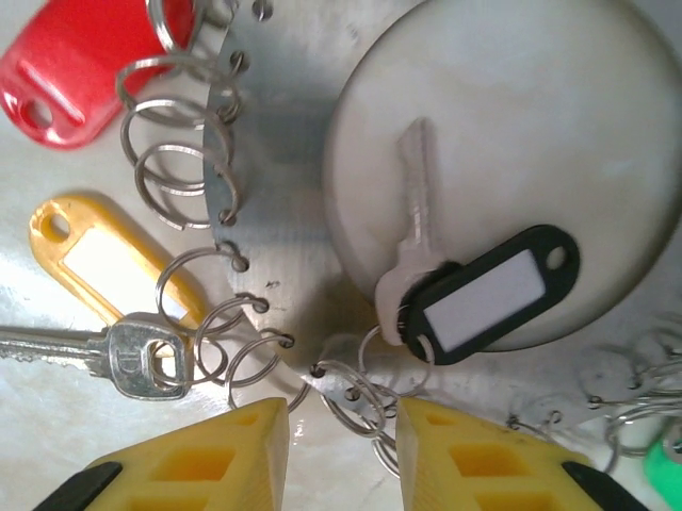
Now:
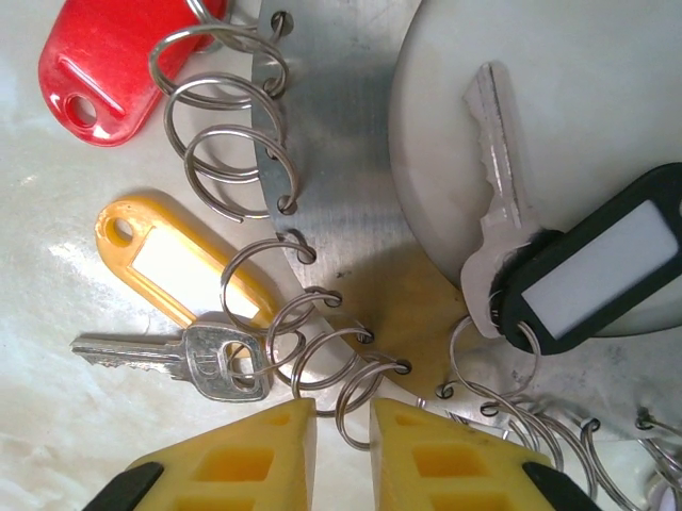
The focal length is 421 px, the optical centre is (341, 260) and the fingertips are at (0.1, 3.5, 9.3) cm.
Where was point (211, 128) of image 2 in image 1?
[164, 142]
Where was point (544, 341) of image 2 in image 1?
[437, 352]
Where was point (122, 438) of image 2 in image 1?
[25, 436]
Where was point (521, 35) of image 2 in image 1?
[432, 107]
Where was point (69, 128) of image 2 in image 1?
[21, 128]
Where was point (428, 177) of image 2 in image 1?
[352, 209]
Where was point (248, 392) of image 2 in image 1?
[167, 390]
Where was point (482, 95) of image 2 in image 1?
[401, 148]
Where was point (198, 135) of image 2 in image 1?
[151, 148]
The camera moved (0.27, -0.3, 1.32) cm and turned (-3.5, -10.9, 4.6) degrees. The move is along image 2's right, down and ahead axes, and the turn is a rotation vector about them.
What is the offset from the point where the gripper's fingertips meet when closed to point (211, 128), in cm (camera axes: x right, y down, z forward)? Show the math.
Match in image 1: (164, 142)
Lens distortion: small
Corrected for the turn = (164, 142) rotated by (3.5, 10.9, -4.6) degrees = (241, 133)
Disparity in x = 241 - 211 = 30 px
Pixels from centre = 241 - 341 = -100 px
Depth = (focal length * move right - pixels from centre * move ahead) / disparity = (421 * 0.27 - (-100) * 1.32) / 30 = (113.67 - (-132)) / 30 = 245.67 / 30 = 8.2 cm
Right of the camera = (x - centre x) * depth / focal length = (211 - 341) * 8.2 / 421 = -2.5 cm
Down from the camera = (y - centre y) * depth / focal length = (128 - 260) * 8.2 / 421 = -2.6 cm
Offset = (right, down, depth) - fingertips = (-2.5, -2.6, 8.2) - (0.1, 3.5, 9.3) = (-2.6, -6.1, -1.1) cm
If I closed now, would that point be between the fingertips? no
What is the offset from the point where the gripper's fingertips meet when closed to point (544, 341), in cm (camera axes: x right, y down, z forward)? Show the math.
Match in image 1: (437, 352)
Lens distortion: small
Corrected for the turn = (437, 352) rotated by (3.5, 10.9, -4.6) degrees = (531, 319)
Disparity in y = 319 - 341 = -22 px
Pixels from centre = 319 - 260 = 59 px
Depth = (focal length * move down - pixels from centre * move ahead) / disparity = (421 * (-0.3) - 59 * 1.32) / (-22) = (-126.3 - 77.88) / (-22) = -204.18 / (-22) = 9.3 cm
Right of the camera = (x - centre x) * depth / focal length = (544 - 341) * 9.3 / 421 = 4.5 cm
Down from the camera = (y - centre y) * depth / focal length = (341 - 260) * 9.3 / 421 = 1.8 cm
Offset = (right, down, depth) - fingertips = (4.5, 1.8, 9.3) - (0.1, 3.5, 9.3) = (4.4, -1.7, 0.0) cm
If I closed now, would that point be between the fingertips? maybe
